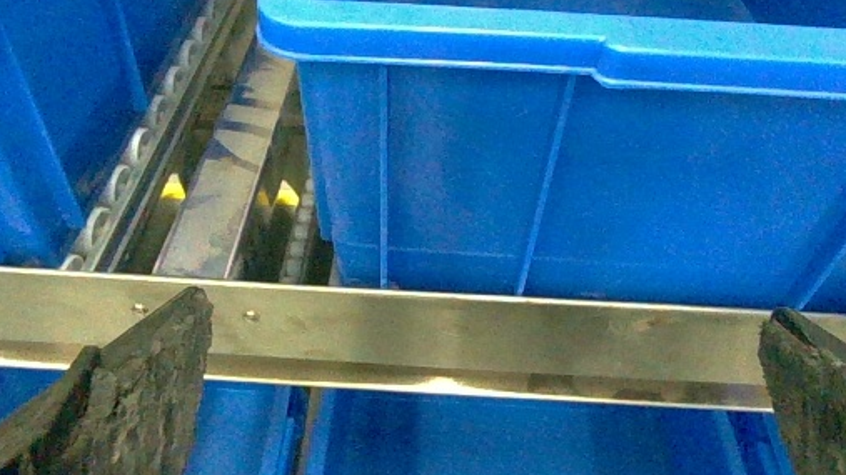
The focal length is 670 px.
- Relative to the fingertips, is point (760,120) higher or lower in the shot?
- higher
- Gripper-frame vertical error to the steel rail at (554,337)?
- down by 5.6 inches
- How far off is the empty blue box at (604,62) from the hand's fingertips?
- ~5.2 inches
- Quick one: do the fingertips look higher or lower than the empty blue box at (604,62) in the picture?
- lower
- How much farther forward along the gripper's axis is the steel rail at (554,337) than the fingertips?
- ~5.5 inches
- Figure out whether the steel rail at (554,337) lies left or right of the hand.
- right
